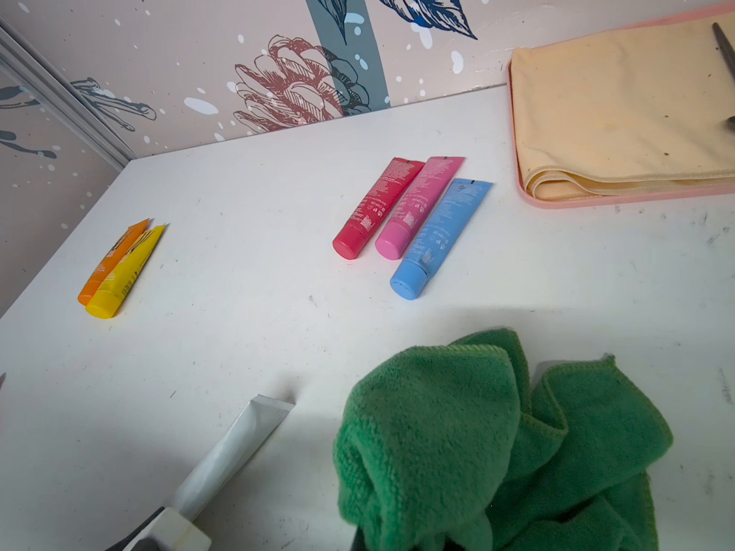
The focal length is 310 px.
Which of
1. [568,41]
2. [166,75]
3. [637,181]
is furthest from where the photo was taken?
[166,75]

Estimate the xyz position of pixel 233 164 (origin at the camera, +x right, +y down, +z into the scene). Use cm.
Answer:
(-21.6, -16.8, 51.9)

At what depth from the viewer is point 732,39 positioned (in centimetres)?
29.7

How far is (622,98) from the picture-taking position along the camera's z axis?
0.310 meters

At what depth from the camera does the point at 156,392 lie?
0.330 m

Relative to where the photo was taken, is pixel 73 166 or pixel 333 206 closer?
pixel 333 206

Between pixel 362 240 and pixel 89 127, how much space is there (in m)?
0.698

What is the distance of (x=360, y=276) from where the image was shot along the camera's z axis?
0.316 meters

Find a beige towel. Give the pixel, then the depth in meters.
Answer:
(614,118), 0.301 meters

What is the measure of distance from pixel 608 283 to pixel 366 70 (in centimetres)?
43.2

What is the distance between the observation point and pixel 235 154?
53.3cm

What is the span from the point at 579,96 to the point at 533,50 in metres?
0.108

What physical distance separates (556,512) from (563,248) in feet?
0.602

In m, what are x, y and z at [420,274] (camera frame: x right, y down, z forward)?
(0.048, -0.001, 0.272)

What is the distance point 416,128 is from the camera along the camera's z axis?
16.25 inches

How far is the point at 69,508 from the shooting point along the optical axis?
297 millimetres

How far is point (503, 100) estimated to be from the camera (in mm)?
389

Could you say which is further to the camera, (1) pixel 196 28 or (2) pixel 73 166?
(2) pixel 73 166
